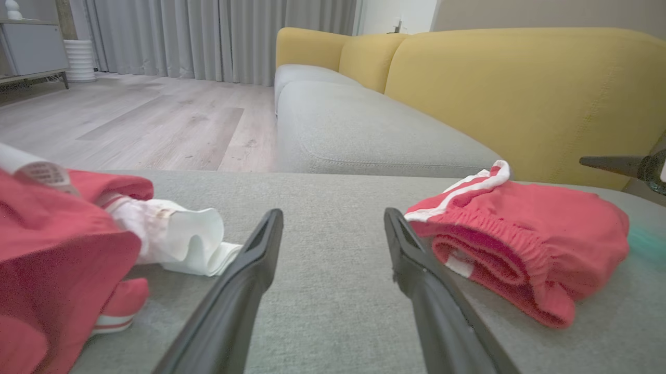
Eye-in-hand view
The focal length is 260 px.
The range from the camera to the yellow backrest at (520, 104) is 66.1 centimetres.
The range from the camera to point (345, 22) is 306.6 centimetres.
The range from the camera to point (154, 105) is 181.8 centimetres.
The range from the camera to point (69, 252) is 9.9 centimetres.
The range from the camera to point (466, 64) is 86.1 centimetres.
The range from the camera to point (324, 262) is 18.9 centimetres.
